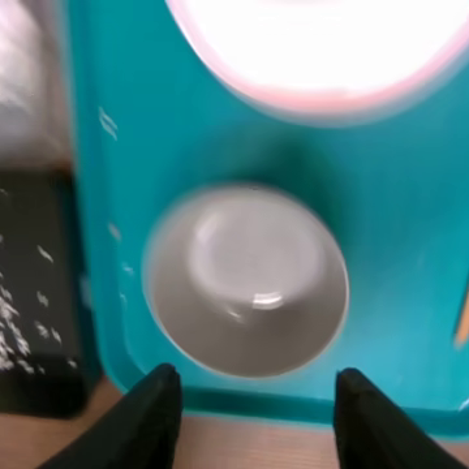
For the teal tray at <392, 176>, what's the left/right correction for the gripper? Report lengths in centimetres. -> Right by 8.1 cm.
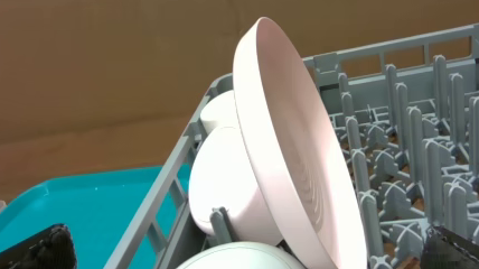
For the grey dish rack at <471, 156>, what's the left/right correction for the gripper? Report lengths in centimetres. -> Right by 20.4 cm.
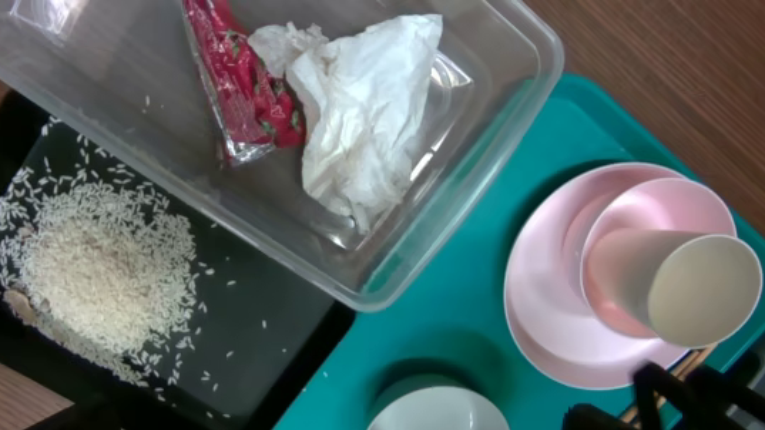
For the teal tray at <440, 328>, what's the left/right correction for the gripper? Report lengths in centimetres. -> Right by 8.2 cm.
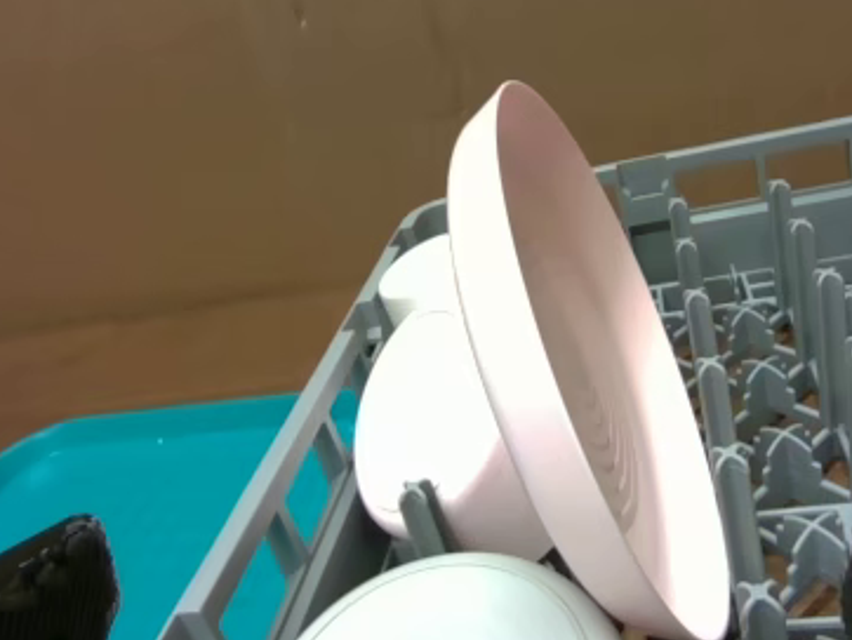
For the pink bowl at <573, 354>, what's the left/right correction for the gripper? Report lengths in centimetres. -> Right by 3.4 cm.
